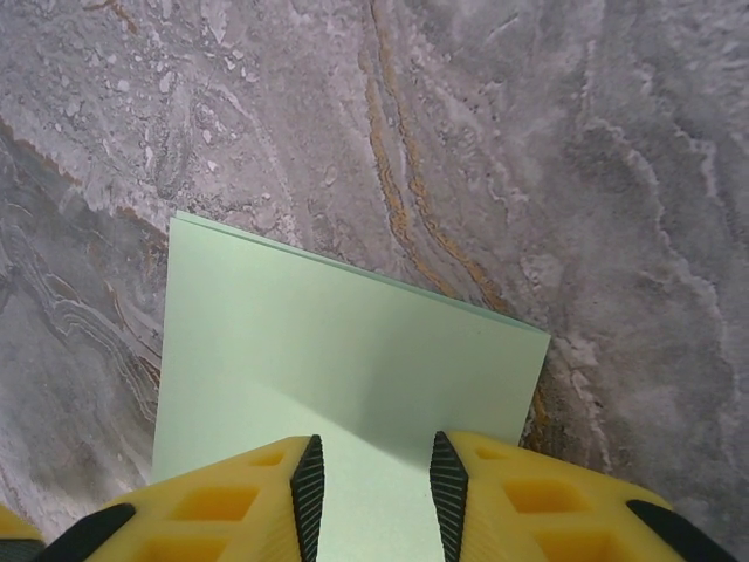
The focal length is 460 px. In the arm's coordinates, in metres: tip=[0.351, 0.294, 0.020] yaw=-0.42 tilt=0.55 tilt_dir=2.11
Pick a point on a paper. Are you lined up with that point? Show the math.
Paper: at (289, 342)
Going straight down, the gripper lands at: (394, 440)
Gap right in the image ≈ -0.026 m
Gap up in the image ≈ 0.020 m
Image right, in the arm's axes = (cos(yaw), sin(yaw)) = (cos(-0.42), sin(-0.42)) = (0.913, -0.408)
Image up, in the arm's axes = (-sin(yaw), cos(yaw)) = (0.408, 0.913)
Move = gap right × image right + gap up × image up = -0.026 × (0.913, -0.408) + 0.020 × (0.408, 0.913) = (-0.016, 0.029) m
New position = tip + move = (0.351, 0.294) + (-0.016, 0.029) = (0.335, 0.323) m
Distance to move = √((-0.016)² + 0.029²) = 0.033 m
Lined up (within 0.02 m)? 0.033 ≥ 0.02, so no
